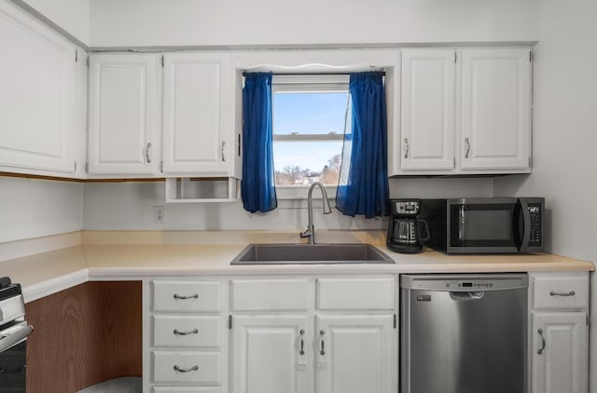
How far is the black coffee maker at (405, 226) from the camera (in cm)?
169.6
